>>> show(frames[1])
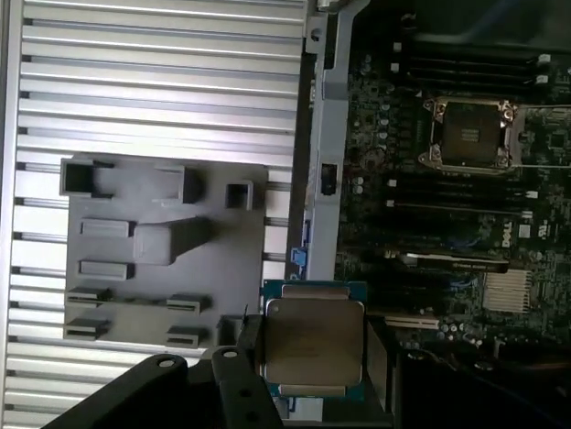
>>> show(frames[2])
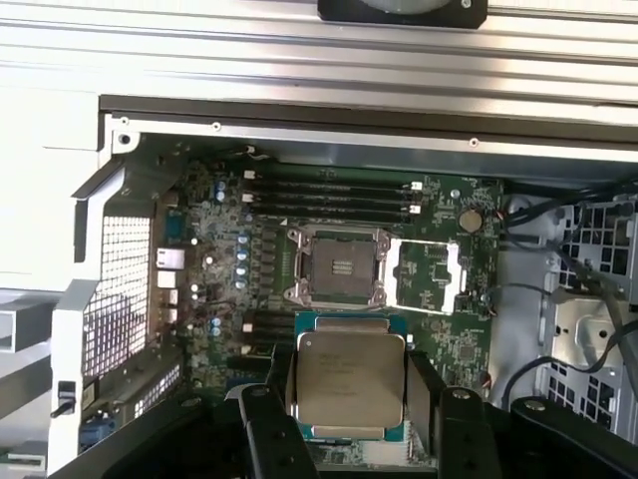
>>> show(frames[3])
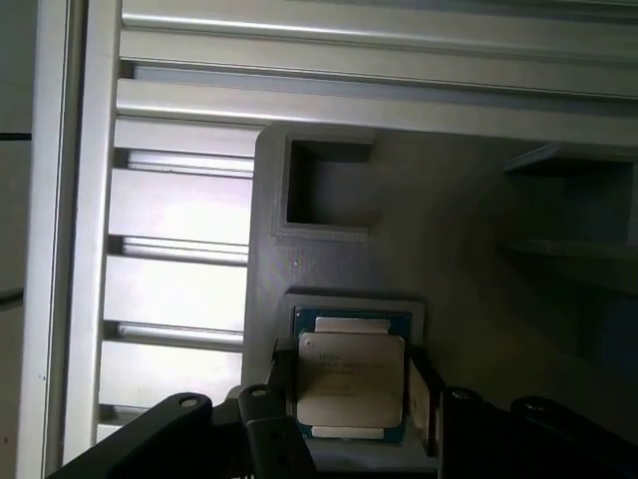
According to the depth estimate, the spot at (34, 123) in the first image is 405 mm from the camera.
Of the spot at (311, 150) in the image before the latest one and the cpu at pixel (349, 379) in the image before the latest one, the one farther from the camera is the spot at (311, 150) in the image before the latest one.
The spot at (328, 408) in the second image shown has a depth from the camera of 158 mm.
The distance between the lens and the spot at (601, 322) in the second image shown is 283 mm.
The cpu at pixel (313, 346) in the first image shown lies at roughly 157 mm from the camera.
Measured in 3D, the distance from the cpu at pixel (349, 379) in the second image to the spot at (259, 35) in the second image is 174 mm.
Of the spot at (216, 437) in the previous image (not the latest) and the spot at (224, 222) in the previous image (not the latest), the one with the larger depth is the spot at (224, 222) in the previous image (not the latest).
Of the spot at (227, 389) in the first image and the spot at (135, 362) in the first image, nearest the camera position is the spot at (227, 389) in the first image.
